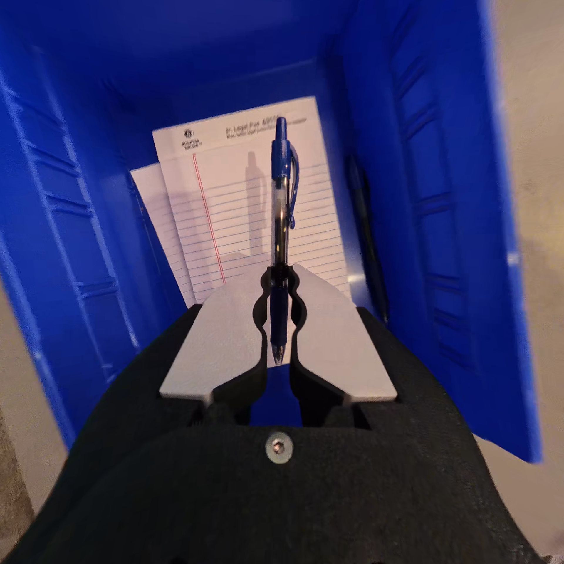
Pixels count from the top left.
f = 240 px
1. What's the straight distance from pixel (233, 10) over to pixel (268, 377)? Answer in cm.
25.1 centimetres.
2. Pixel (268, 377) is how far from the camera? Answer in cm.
21.0 centimetres.
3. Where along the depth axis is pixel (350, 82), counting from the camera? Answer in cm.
18.0 centimetres.
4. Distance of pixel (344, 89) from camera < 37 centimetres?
Yes.
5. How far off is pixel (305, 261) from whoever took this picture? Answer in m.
0.198 metres.
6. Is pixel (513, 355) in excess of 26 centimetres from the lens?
No.
